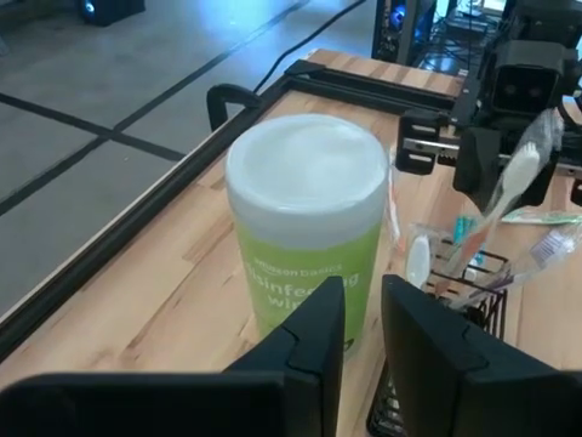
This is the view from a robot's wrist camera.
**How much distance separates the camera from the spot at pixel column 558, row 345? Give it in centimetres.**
36.7 cm

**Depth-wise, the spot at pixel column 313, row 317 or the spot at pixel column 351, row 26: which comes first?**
the spot at pixel column 313, row 317

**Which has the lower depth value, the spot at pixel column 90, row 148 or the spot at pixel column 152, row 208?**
the spot at pixel column 152, row 208

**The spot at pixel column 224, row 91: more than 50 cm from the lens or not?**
yes

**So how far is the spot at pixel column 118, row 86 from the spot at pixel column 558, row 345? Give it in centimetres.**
283.9 cm

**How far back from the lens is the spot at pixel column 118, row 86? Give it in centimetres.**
265.1 cm

